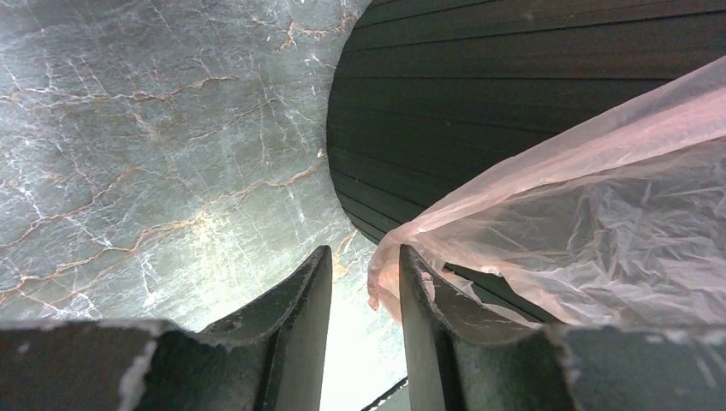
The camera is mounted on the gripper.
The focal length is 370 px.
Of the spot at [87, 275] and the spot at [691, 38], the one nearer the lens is the spot at [691, 38].
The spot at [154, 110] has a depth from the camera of 14 cm.
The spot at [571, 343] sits 3 cm from the camera.
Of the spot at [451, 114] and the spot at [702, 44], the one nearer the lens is the spot at [702, 44].
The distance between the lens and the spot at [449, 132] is 13 cm.
